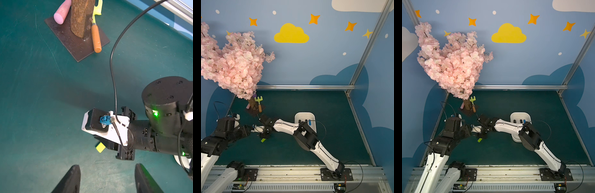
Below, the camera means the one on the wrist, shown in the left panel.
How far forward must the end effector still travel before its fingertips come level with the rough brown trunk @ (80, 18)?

Close to 26.5 centimeters.

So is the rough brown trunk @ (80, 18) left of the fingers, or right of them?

Going by the photo, left.

